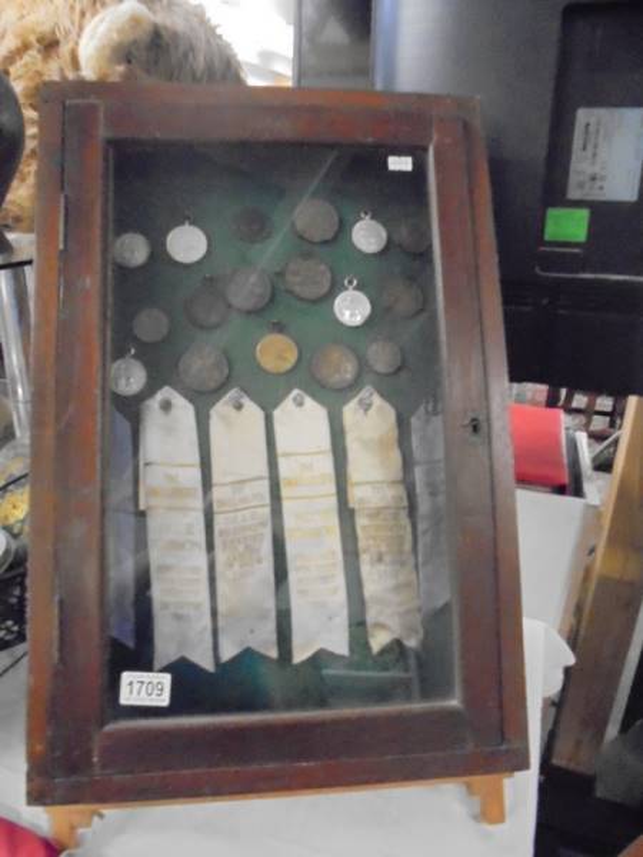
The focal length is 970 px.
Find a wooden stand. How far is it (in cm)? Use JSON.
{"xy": [89, 813], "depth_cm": 77.0}
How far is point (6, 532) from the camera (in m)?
0.869
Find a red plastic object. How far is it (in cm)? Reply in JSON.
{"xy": [539, 446], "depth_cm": 130.3}
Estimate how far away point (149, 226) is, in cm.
81.8
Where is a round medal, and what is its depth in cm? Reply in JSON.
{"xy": [352, 304], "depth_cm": 83.8}
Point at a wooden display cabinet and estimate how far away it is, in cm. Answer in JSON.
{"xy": [435, 374], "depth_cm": 80.9}
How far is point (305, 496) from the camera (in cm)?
82.0
